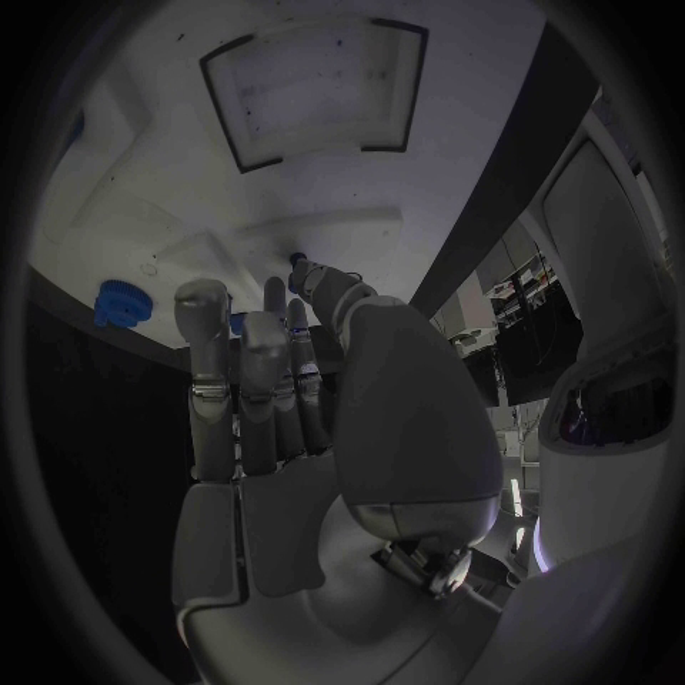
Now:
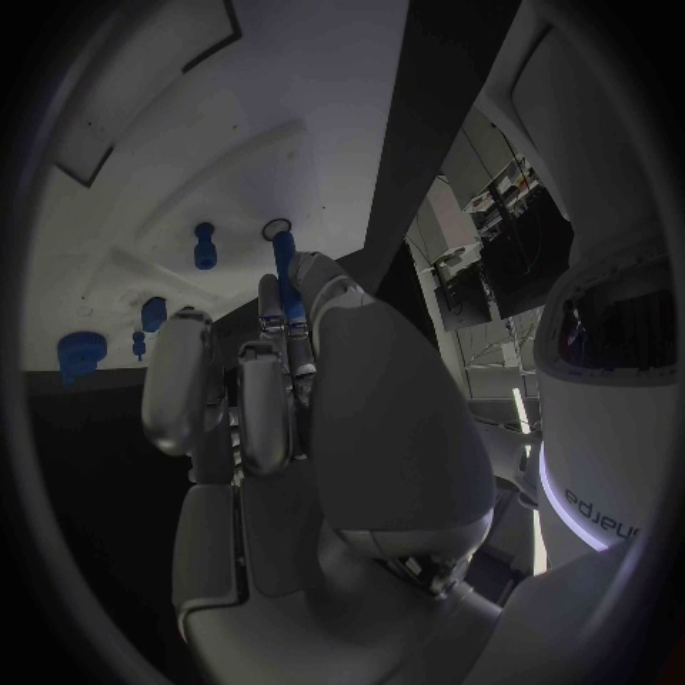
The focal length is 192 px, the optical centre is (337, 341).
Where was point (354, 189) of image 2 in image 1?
[414, 268]
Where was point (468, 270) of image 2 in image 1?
[481, 352]
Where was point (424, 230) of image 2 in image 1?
[445, 308]
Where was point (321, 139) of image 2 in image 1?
[408, 227]
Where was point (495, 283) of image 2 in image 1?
[507, 367]
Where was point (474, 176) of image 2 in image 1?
[500, 266]
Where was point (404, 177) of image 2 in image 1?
[452, 268]
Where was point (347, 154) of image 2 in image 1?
[419, 243]
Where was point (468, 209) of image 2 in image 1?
[490, 294]
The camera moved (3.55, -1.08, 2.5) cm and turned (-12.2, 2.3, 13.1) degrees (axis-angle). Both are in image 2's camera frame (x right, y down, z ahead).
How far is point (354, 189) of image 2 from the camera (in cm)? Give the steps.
Same point in image 1: (414, 268)
Lens distortion: too large to triangulate
Depth by eye ~ 13.0 cm
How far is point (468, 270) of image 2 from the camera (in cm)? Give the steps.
Same point in image 1: (481, 352)
Lens distortion: too large to triangulate
Depth by eye ~ 119.7 cm
